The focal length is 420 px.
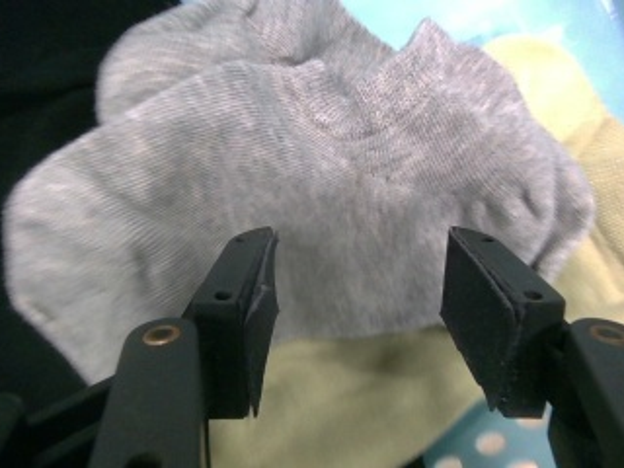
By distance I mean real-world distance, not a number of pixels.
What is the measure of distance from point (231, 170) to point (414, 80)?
54mm

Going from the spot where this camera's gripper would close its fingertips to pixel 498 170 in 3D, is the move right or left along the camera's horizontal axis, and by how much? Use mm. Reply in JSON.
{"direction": "right", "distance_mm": 36}

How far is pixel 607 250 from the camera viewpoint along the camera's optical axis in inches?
4.95

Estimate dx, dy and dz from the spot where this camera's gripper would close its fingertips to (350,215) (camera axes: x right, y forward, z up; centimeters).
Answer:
(-0.1, 0.8, 1.3)

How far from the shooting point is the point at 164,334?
6.6 cm

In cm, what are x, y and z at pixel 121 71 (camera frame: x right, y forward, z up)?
(-4.6, 10.3, 3.9)

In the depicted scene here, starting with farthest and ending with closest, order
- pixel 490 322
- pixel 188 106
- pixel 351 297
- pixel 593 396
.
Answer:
1. pixel 351 297
2. pixel 188 106
3. pixel 490 322
4. pixel 593 396

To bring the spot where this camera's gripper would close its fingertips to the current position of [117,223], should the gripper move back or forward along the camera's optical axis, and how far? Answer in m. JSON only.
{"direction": "back", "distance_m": 0.022}

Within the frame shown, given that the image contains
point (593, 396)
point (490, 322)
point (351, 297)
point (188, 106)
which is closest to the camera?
point (593, 396)

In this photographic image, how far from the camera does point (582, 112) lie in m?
0.143

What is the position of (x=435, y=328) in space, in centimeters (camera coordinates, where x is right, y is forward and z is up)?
(3.9, 13.3, -3.0)

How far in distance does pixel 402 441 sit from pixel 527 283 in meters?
0.072

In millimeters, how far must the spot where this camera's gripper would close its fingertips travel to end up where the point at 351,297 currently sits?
17

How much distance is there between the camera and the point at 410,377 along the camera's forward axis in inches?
5.09

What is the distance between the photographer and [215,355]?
0.071m

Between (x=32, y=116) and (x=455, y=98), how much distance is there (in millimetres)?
114

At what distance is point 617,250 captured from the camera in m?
0.125

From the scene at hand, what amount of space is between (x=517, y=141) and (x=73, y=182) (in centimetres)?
11.0

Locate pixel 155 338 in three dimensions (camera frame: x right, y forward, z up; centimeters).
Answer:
(-2.4, 6.6, -1.6)

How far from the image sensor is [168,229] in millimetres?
95

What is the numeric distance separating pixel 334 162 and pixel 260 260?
0.045 m

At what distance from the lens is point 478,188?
4.12 inches

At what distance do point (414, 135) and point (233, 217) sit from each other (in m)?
0.058

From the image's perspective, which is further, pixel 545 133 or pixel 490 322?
pixel 545 133

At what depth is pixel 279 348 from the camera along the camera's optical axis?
132 mm

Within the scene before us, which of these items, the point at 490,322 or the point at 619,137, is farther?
the point at 619,137
